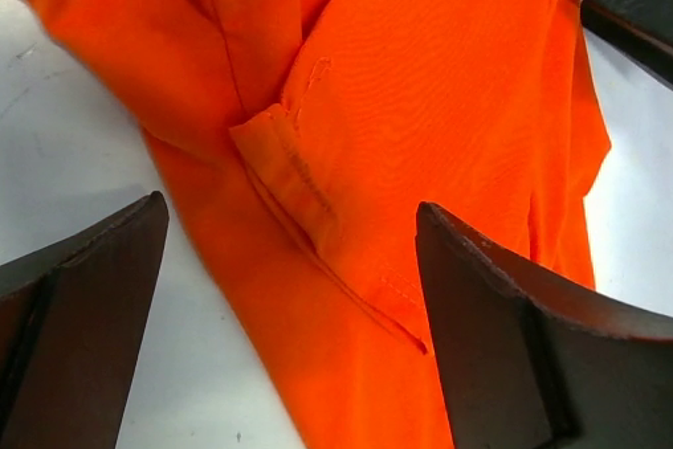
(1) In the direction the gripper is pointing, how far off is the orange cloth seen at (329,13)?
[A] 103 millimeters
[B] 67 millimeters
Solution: B
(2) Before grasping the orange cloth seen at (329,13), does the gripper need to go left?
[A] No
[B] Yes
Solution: A
